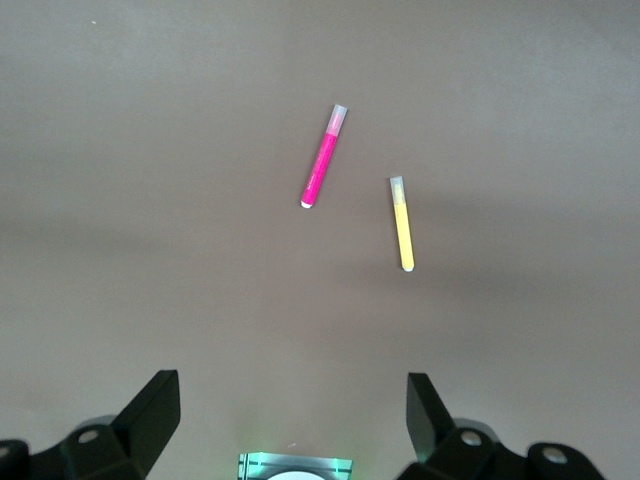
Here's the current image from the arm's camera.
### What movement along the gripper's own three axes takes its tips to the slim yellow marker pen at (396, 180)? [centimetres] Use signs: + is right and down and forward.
10.9, -9.9, 34.8

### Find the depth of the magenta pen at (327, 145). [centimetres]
47.9

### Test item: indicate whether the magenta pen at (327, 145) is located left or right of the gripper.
right

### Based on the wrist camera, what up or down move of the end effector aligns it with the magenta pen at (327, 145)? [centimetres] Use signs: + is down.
-14.1

